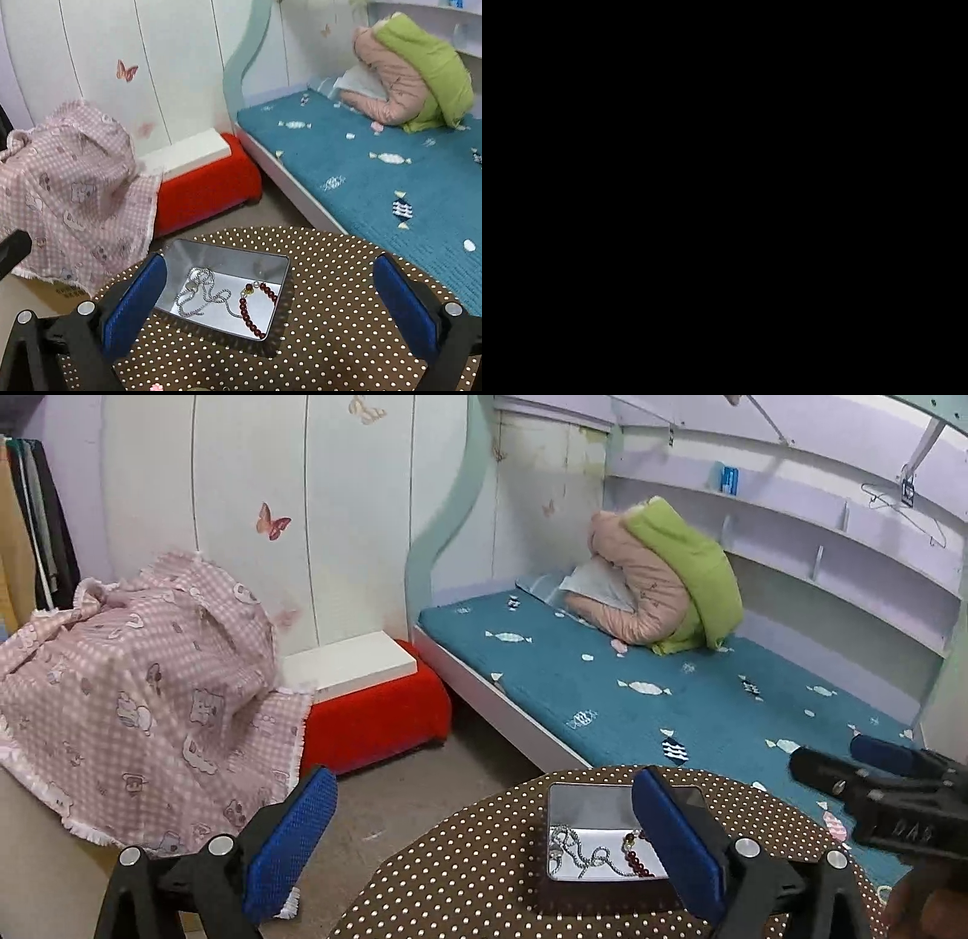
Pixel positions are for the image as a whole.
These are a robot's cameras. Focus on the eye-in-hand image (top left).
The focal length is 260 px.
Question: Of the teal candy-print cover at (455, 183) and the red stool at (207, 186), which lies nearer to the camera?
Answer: teal candy-print cover

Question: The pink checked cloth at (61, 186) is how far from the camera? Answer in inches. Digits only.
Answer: 27.0

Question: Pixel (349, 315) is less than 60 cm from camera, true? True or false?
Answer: true

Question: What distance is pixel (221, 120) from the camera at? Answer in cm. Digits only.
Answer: 149.0

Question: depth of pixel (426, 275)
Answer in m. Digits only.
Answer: 0.245

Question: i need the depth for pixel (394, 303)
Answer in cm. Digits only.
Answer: 8.2

